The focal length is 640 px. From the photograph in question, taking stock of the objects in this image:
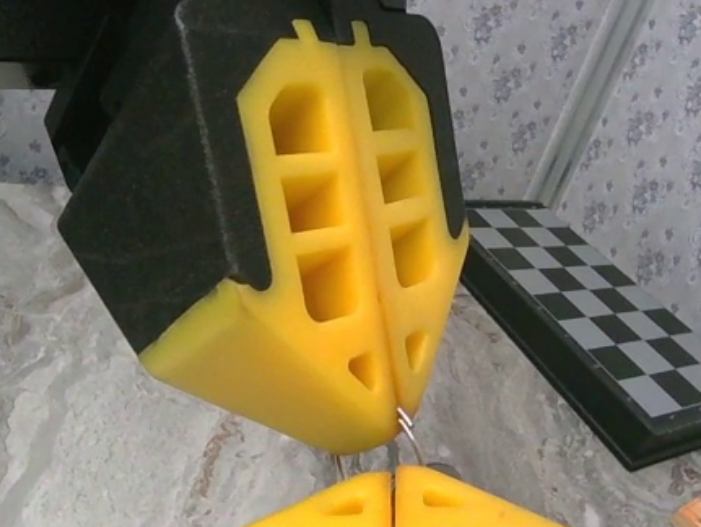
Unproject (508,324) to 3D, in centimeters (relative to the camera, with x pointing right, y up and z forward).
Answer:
(15.3, -5.9, 61.0)

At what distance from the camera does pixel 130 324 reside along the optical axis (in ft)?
0.343

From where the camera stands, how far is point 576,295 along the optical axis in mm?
624

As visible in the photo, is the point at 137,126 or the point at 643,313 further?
the point at 643,313

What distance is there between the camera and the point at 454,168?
4.44 inches

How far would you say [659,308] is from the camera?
646 millimetres

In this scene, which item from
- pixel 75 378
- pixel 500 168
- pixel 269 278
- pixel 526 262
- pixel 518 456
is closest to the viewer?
pixel 269 278

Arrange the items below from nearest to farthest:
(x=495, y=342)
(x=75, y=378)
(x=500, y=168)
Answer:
(x=75, y=378)
(x=495, y=342)
(x=500, y=168)

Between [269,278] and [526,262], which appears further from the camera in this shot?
[526,262]

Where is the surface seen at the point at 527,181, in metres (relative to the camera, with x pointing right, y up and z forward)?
(0.253, 0.117, 0.894)

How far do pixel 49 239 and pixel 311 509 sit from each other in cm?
54.2

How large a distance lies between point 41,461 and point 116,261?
330 millimetres

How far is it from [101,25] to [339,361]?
0.067 metres

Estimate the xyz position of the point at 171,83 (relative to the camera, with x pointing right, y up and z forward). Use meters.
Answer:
(-0.023, 0.023, 0.082)

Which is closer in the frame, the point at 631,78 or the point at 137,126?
the point at 137,126

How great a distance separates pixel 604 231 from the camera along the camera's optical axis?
817mm

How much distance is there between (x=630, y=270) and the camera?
30.52 inches

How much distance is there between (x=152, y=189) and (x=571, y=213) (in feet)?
2.800

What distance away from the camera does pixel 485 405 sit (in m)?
0.513

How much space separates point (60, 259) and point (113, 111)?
1.552 ft

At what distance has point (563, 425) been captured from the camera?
0.518 m

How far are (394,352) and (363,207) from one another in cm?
2.3

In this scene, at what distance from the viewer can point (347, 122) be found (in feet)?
0.313
